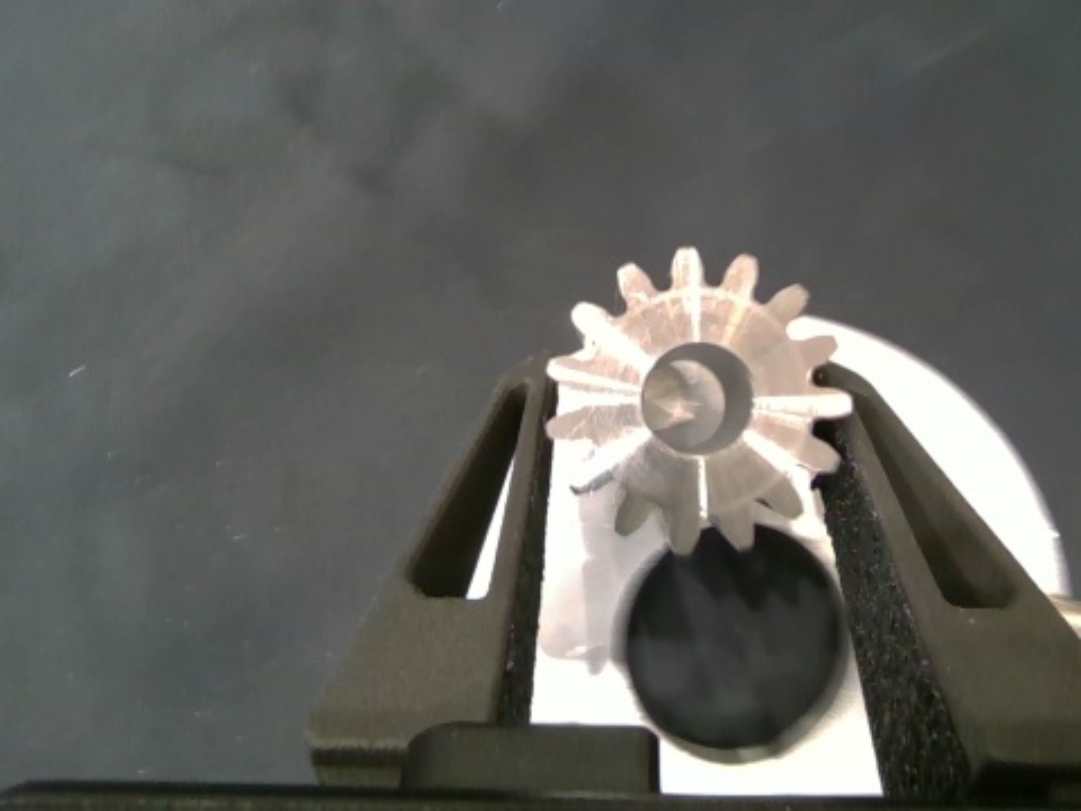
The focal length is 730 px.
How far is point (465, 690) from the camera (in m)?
0.07
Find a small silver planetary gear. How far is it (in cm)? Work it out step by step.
Position in the image: (688, 458)
Endpoints: (619, 272), (754, 501)
Size in pixels = √((754 − 619)² + (501 − 272)²) = 266 px
Actual size ≈ 3.8 cm
Distance from the camera = focal length × actual size ÷ size in pixels = 730 × 3.8 ÷ 266 = 10.4 cm
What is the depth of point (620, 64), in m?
0.16
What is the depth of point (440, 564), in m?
0.08
